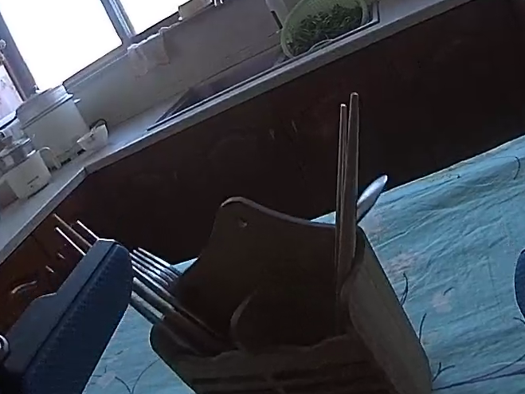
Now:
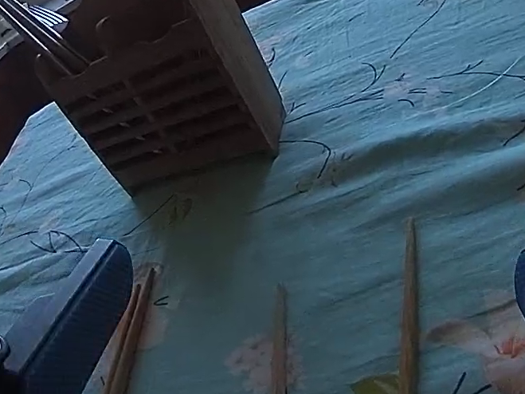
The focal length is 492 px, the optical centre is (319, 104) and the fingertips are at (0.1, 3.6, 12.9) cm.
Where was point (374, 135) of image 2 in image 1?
out of view
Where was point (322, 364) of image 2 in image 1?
out of view
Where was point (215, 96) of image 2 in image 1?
out of view
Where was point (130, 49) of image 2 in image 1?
[274, 352]
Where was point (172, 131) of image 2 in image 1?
out of view
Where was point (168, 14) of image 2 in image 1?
[310, 300]
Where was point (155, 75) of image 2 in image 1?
[304, 375]
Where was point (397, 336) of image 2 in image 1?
out of view
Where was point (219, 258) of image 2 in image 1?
out of view
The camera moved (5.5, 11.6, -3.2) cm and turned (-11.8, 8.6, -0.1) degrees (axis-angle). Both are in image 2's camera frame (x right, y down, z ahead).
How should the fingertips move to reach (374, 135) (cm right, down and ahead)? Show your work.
In image 1: out of view, so can't triangulate
Depth ≈ 29.7 cm
Right of the camera = (x - centre x) × depth / focal length = (374 - 319) × 29.7 / 492 = 3.3 cm
Down from the camera = (y - centre y) × depth / focal length = (135 - 104) × 29.7 / 492 = 1.9 cm
Offset = (right, down, depth) - fingertips = (3.3, 1.9, 29.7) - (0.1, 3.6, 12.9) = (3.2, -1.7, 16.8) cm
If I closed now, would that point be between the fingertips? no
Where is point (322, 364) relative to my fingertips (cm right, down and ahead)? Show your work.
In image 1: out of view, so can't triangulate
Depth ≈ 18.5 cm
Right of the camera ≈ 0.1 cm
Down from the camera ≈ 10.9 cm
Offset = (right, down, depth) - fingertips = (0.1, 10.9, 18.5) - (0.1, 3.6, 12.9) = (0.0, 7.3, 5.6) cm
If I closed now, would that point be between the fingertips? no
